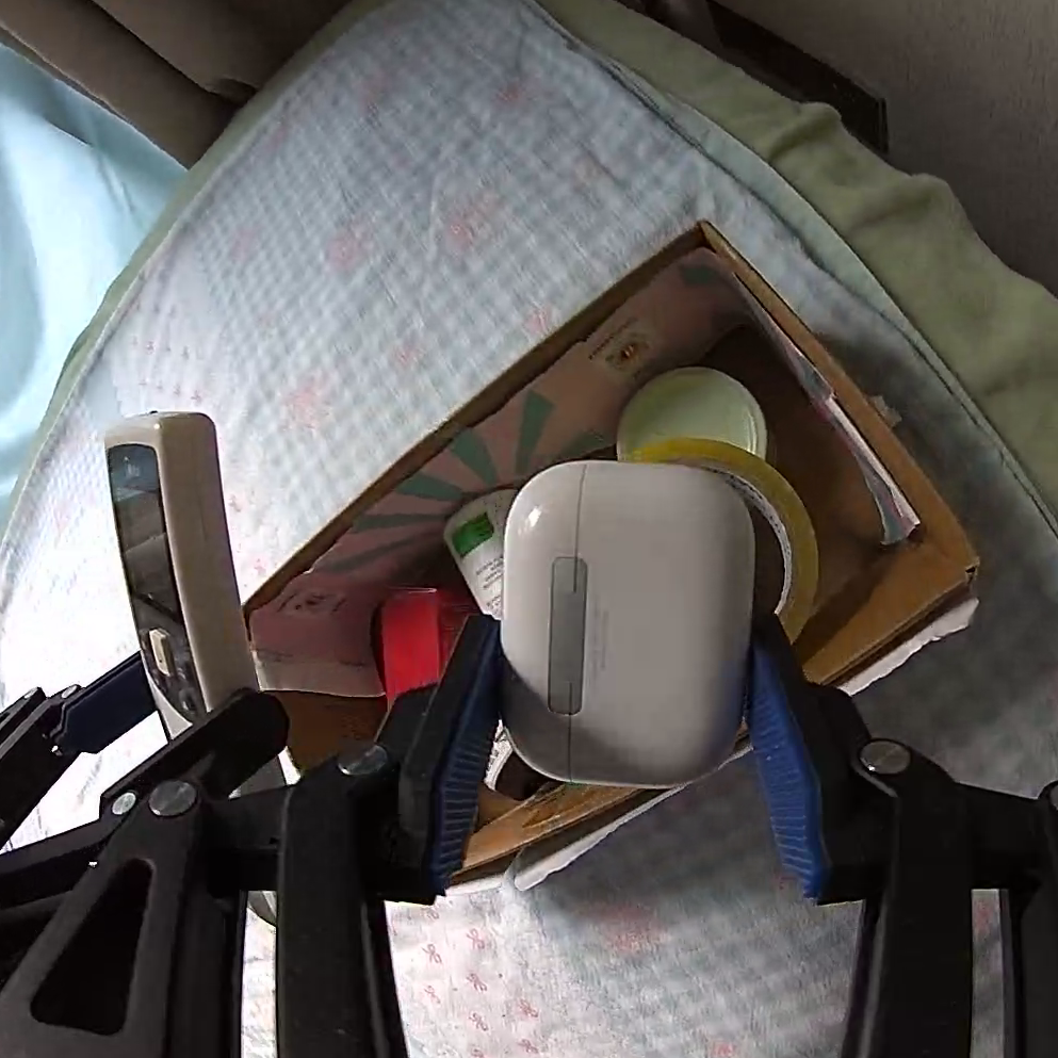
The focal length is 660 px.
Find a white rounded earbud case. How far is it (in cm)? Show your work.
Pixel: (624, 559)
Edges: (502, 620), (750, 627)
Apparent size = √((750 − 502)² + (627 − 620)²) = 248 px
Actual size ≈ 4.1 cm
Distance from the camera = focal length × actual size ÷ apparent size = 660 × 4.1 ÷ 248 = 10.9 cm
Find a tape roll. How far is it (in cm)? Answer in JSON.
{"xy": [796, 603], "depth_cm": 22.2}
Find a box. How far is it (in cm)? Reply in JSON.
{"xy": [381, 531], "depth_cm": 31.4}
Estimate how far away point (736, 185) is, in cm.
33.2
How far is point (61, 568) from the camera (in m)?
0.575
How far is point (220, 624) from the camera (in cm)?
12.8
